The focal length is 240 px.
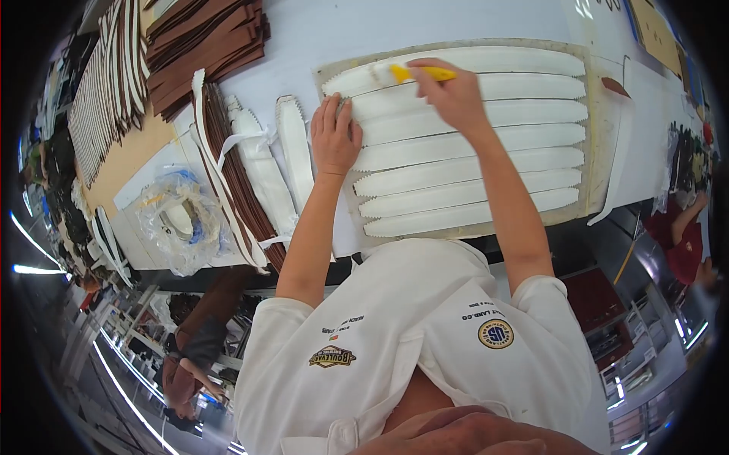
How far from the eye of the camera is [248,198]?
0.480m

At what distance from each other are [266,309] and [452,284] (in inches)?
10.44

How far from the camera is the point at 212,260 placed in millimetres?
652

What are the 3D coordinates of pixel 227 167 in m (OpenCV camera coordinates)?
(-0.310, -0.114, 0.432)

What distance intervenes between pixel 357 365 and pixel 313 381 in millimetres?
48

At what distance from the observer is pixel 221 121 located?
382 millimetres

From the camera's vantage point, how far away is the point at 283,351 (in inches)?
8.86

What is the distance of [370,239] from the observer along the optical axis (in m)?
0.569

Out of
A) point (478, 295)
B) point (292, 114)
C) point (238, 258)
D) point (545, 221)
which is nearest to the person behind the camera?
point (478, 295)

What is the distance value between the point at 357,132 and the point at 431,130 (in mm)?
141

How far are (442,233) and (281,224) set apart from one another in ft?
1.267

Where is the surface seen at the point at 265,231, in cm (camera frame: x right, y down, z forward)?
(-25.4, 2.8, 52.4)

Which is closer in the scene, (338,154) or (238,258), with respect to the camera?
(338,154)

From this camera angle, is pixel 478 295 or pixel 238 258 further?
pixel 238 258

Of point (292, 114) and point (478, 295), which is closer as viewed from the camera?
point (478, 295)

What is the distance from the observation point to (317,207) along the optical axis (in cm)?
41.9

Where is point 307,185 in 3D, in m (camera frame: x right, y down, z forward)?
(-0.138, -0.076, 0.496)

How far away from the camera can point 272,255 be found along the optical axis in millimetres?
547

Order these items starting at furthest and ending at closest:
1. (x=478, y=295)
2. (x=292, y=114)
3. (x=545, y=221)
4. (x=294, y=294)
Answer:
1. (x=545, y=221)
2. (x=292, y=114)
3. (x=294, y=294)
4. (x=478, y=295)

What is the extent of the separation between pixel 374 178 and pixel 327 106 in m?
0.180

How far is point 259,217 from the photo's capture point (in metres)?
0.507

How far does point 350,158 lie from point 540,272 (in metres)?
0.386

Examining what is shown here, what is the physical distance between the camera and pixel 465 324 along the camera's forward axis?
0.223 metres
